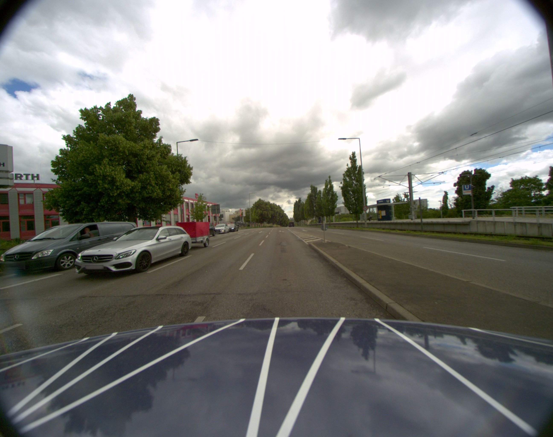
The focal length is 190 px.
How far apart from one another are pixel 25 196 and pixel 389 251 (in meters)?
42.2

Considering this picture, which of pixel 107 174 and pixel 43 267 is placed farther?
pixel 107 174

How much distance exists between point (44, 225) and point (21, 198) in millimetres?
4217

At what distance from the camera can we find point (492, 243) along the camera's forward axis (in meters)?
9.40

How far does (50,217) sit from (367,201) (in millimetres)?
45979

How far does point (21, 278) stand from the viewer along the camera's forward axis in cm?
724

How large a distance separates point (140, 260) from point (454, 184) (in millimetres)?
57185

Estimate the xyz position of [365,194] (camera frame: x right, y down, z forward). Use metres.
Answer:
(11.70, -3.41, 25.80)

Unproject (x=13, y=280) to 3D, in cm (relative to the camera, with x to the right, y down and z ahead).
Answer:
(-958, 215, 704)

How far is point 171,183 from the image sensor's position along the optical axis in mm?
15303

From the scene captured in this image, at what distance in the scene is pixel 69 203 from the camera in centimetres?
1252

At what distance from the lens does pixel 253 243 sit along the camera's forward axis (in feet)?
47.5

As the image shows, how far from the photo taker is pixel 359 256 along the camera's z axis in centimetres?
765

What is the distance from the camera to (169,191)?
16.2 metres

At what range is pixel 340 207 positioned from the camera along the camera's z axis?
179ft

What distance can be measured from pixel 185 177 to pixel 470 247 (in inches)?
820

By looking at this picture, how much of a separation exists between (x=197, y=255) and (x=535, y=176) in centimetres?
8571

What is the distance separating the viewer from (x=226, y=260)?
27.4 feet

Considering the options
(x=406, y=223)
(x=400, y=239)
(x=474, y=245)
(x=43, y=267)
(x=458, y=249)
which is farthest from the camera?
(x=406, y=223)

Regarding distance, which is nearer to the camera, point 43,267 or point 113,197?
point 43,267

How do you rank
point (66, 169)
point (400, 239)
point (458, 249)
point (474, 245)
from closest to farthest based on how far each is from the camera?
point (458, 249) → point (474, 245) → point (400, 239) → point (66, 169)

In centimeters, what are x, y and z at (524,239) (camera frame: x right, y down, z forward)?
(1552, 116, 1219)

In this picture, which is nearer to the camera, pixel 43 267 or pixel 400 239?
pixel 43 267
